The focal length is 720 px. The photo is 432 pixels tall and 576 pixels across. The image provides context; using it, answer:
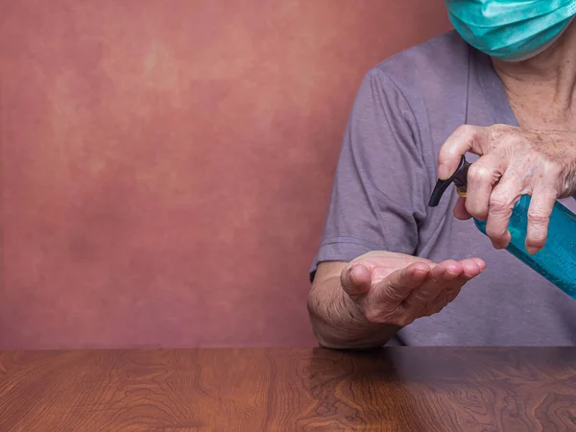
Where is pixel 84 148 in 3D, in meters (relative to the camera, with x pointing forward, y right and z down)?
(1.60, -0.45, -0.15)

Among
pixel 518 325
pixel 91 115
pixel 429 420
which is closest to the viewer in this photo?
pixel 429 420

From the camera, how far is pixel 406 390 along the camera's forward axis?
80cm

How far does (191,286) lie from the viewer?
65.2 inches

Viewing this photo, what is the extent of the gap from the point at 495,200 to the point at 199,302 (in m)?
1.03

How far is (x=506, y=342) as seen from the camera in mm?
1187

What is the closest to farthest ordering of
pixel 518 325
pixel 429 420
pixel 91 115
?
pixel 429 420 → pixel 518 325 → pixel 91 115

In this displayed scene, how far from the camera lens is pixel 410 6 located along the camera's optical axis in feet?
5.47

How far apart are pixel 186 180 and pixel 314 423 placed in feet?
3.29

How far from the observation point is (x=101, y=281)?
164cm

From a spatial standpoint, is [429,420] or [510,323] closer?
[429,420]

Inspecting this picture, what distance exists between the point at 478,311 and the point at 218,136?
0.72 metres

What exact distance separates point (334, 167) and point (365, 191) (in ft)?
1.58

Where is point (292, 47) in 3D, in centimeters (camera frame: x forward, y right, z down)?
(163, 1, -38)

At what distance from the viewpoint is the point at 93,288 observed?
5.39 feet

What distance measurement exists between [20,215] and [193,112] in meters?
0.45

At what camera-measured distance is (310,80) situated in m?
1.64

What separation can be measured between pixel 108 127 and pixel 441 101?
2.49ft

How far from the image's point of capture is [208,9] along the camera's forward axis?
5.22ft

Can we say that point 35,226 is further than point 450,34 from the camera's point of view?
Yes

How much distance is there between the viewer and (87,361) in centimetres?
92

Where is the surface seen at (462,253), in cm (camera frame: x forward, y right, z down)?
(120, 29, 6)

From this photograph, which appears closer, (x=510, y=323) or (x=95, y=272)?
(x=510, y=323)
